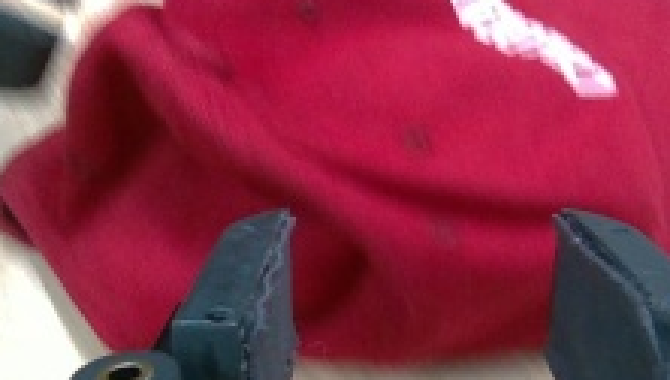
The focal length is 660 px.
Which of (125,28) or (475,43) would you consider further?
(475,43)

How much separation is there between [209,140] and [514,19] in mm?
118

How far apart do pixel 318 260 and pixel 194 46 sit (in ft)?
0.216

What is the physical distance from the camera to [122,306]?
0.644ft

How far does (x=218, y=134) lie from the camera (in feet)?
0.537

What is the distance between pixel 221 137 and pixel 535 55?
0.104m

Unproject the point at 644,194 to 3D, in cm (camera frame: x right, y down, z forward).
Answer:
(8.6, 0.1, 17.8)

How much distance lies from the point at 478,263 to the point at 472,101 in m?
0.052

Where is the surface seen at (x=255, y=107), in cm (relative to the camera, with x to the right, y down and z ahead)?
(-2.1, -2.2, 17.4)

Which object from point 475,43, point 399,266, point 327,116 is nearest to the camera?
point 399,266

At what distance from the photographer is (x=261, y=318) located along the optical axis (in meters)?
0.077

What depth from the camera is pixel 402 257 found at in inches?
6.17

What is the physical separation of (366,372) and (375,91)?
0.082 metres

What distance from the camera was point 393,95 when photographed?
18.6 centimetres

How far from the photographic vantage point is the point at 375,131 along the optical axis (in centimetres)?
17.8

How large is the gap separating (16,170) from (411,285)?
0.477 feet

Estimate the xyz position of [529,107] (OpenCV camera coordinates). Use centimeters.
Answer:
(5.6, -2.4, 18.9)

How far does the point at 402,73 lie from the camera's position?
0.190 metres

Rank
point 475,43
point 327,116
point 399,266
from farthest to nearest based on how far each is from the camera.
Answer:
point 475,43, point 327,116, point 399,266

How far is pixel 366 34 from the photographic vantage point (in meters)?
0.200

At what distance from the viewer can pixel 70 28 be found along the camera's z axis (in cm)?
32.6

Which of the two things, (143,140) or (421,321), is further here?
(143,140)

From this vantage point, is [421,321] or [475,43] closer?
[421,321]
